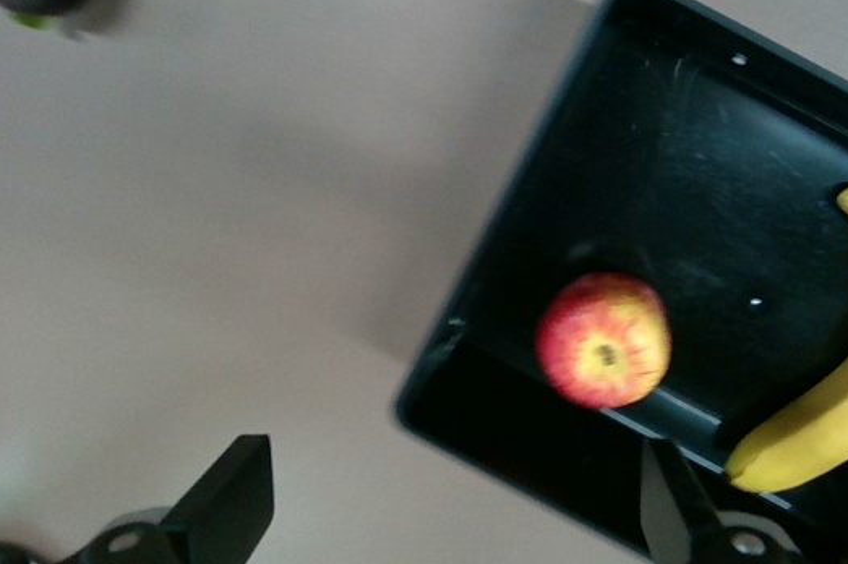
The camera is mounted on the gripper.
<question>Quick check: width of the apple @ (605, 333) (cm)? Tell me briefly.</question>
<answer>The apple @ (605, 333): about 7.1 cm.</answer>
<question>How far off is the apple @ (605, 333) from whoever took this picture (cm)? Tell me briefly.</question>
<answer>Roughly 32.8 cm from the viewpoint.</answer>
